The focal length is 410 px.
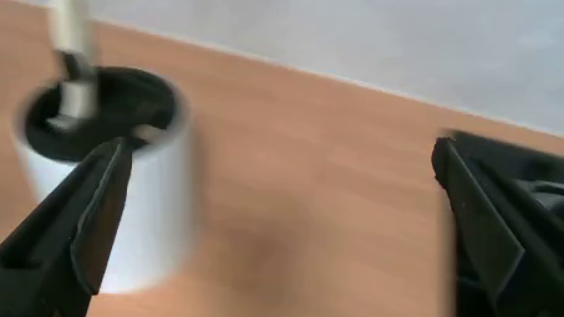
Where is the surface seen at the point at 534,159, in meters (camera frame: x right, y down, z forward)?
(0.422, 0.002, 0.712)

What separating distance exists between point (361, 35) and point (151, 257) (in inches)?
21.67

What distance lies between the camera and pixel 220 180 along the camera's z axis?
1.948 feet

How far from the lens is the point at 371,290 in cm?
49.5

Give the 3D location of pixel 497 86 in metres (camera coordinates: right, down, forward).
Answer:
(0.383, -0.129, 0.755)

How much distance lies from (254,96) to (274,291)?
392 mm

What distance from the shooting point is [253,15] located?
0.791 metres

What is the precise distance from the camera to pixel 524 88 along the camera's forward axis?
74.5 centimetres

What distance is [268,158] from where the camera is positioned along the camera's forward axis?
2.110ft

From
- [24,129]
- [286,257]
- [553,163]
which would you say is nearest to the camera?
[24,129]

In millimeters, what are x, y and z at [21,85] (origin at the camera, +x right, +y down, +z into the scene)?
(-475, -134, 710)

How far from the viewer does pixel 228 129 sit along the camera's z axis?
2.232ft

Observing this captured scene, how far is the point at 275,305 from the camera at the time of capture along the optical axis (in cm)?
46.5

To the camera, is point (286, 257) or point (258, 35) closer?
point (286, 257)

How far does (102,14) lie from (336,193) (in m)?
0.665

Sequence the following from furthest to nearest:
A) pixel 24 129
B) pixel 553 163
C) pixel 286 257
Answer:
pixel 553 163
pixel 286 257
pixel 24 129

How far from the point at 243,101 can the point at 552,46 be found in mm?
517

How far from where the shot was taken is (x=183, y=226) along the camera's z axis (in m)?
0.443

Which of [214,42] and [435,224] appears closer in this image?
[435,224]

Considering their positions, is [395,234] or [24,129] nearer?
[24,129]

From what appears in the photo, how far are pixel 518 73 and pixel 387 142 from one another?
25.8 centimetres

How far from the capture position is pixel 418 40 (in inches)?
29.04

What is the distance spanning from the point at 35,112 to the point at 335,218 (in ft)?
1.272
